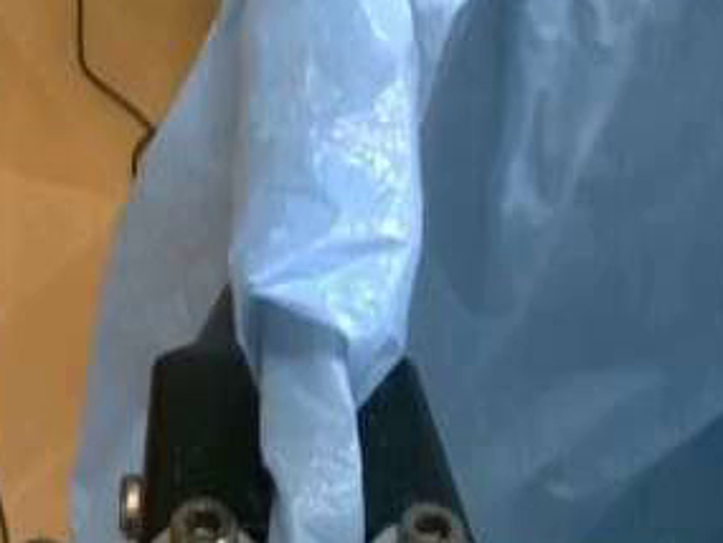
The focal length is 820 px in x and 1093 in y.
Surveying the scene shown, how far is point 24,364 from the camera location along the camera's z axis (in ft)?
2.783

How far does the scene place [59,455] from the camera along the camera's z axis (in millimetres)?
822

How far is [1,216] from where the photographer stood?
0.904m

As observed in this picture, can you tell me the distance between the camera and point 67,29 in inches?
41.23

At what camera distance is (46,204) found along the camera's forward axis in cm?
93.6

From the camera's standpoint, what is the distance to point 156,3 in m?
1.127

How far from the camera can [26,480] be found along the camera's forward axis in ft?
2.634
